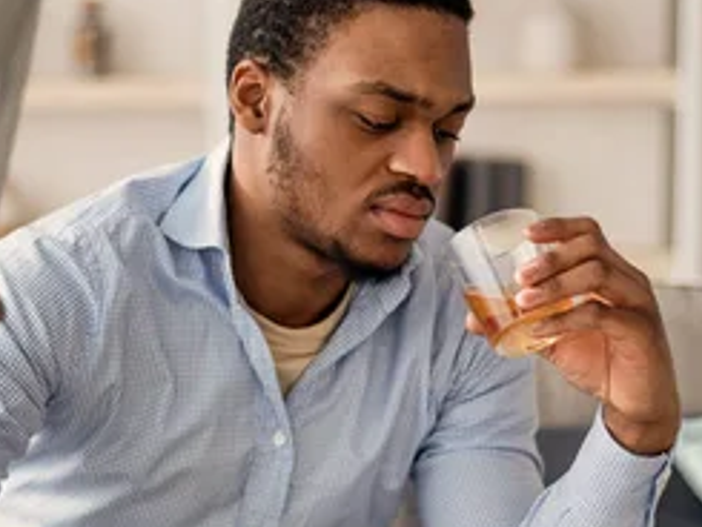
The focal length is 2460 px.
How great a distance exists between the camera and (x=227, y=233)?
216 centimetres

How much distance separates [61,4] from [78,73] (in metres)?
0.17

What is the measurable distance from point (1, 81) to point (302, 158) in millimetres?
955

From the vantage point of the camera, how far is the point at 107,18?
5.08 meters

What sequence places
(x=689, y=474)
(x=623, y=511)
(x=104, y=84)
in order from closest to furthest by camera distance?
(x=623, y=511), (x=689, y=474), (x=104, y=84)

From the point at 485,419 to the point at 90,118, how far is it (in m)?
3.00

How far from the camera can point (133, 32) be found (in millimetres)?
5093

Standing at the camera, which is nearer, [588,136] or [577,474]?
[577,474]

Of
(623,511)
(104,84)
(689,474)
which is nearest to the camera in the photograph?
(623,511)

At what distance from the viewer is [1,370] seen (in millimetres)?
1950

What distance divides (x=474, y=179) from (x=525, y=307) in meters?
3.25

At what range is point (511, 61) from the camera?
5.22 meters

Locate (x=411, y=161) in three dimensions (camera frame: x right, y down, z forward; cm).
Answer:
(5, -8, 203)

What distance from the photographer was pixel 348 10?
209 cm

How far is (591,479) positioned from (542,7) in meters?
3.35

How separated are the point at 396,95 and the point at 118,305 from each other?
29 cm

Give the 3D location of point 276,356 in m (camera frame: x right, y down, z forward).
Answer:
(-0.07, 0.08, 2.17)

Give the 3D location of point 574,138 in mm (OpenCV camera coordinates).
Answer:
(473, -265, 5268)

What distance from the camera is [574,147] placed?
17.3 ft

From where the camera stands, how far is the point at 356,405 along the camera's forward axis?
2148 millimetres

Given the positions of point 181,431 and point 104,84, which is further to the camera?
point 104,84

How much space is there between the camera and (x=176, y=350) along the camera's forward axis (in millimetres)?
2102

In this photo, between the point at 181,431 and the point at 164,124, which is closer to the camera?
the point at 181,431
